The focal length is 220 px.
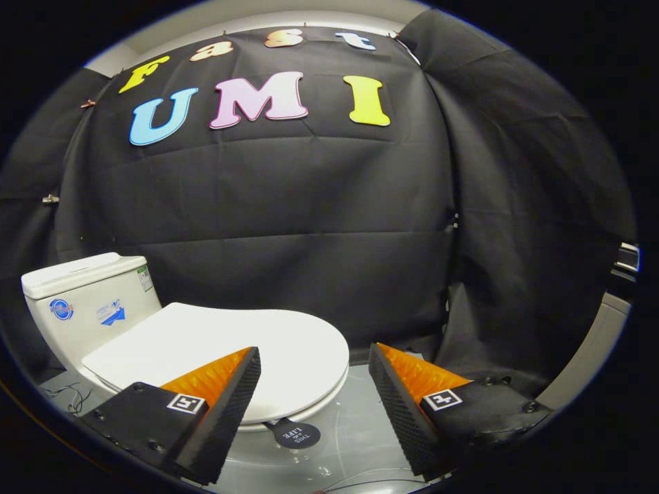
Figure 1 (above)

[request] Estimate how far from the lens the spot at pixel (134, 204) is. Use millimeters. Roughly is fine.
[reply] About 577mm.
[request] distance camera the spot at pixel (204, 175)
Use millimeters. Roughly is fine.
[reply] About 634mm.
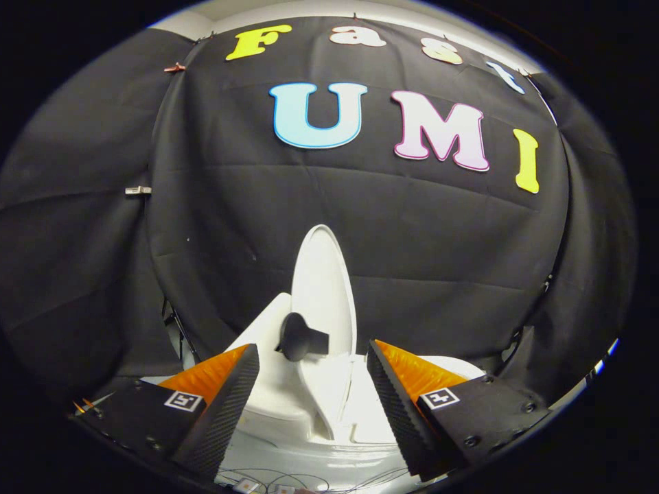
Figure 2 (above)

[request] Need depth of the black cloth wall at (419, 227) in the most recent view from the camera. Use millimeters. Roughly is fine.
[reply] About 694mm.
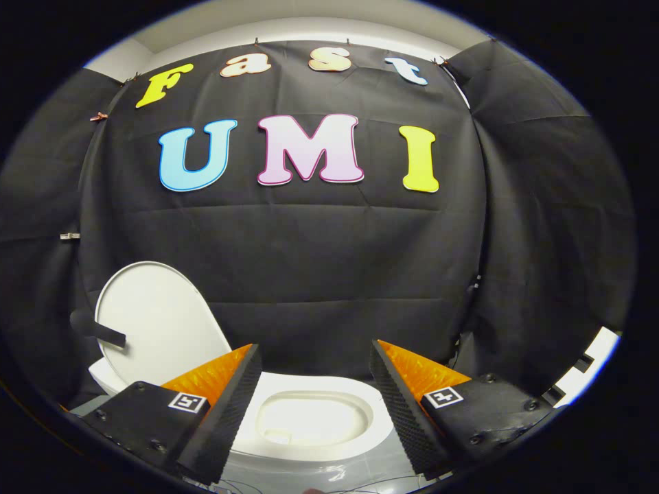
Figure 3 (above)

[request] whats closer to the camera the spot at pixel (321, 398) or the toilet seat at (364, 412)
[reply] The toilet seat at (364, 412).
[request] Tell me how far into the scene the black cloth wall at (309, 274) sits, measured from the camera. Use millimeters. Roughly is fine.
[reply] About 744mm.
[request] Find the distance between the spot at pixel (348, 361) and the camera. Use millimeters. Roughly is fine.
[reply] About 802mm.
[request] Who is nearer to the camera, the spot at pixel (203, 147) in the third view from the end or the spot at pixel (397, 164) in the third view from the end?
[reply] The spot at pixel (203, 147) in the third view from the end.
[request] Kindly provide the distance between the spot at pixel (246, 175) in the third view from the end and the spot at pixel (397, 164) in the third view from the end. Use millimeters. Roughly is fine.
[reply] About 535mm.
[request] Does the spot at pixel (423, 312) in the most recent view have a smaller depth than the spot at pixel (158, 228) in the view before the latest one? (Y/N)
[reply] N.
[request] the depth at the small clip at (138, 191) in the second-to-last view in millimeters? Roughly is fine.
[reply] About 574mm.
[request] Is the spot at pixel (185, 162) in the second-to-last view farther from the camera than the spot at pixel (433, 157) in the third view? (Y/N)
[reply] N.
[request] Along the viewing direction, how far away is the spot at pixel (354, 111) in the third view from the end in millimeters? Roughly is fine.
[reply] About 703mm.
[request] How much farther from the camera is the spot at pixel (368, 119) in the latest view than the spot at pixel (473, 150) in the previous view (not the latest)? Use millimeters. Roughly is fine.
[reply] 110mm.
